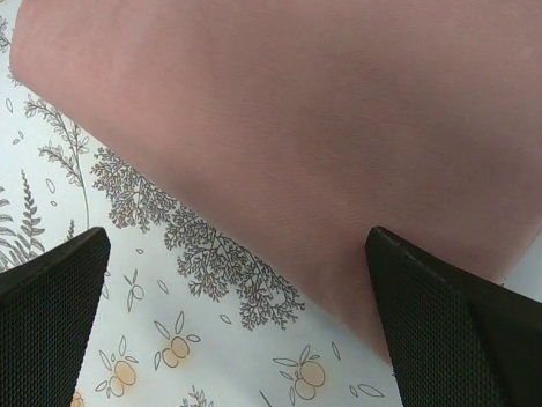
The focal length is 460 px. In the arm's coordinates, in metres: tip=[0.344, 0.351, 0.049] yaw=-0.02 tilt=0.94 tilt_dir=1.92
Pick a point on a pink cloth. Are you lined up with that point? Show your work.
Pink cloth: at (324, 68)
Where the gripper would land if it went straight down: (258, 230)
Gap right in the picture ≈ 0.023 m
Gap up in the picture ≈ 0.056 m
Picture right, in the arm's axes = (cos(yaw), sin(yaw)) = (cos(-0.02), sin(-0.02)) = (1.000, -0.020)
Picture up, in the arm's axes = (-sin(yaw), cos(yaw)) = (0.020, 1.000)
Move = gap right × picture right + gap up × picture up = 0.023 × (1.000, -0.020) + 0.056 × (0.020, 1.000) = (0.024, 0.056) m
Goal = tip + move = (0.344, 0.351) + (0.024, 0.056) = (0.368, 0.407) m
Distance to move = √(0.024² + 0.056²) = 0.061 m
Lined up (within 0.02 m)? 0.061 ≥ 0.02, so no
